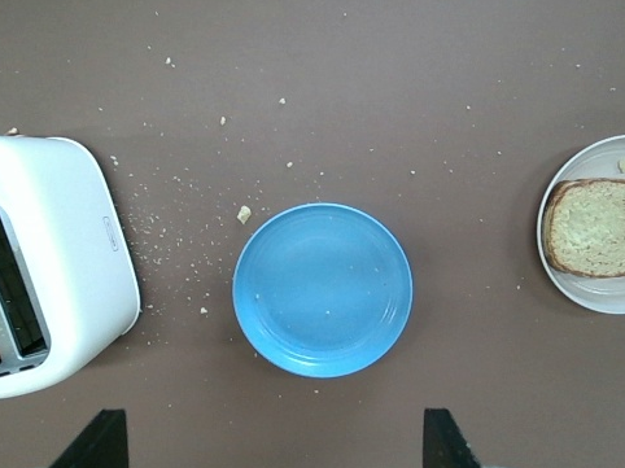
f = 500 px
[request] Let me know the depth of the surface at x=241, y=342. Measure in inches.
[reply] 23.0 in
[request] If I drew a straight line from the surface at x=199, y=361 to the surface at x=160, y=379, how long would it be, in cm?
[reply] 5.2 cm
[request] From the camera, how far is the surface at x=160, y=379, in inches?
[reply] 23.3 in
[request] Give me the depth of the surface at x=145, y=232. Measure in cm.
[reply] 56.6 cm
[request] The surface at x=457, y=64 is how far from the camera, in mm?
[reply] 541 mm
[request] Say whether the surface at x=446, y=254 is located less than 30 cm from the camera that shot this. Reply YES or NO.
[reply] NO
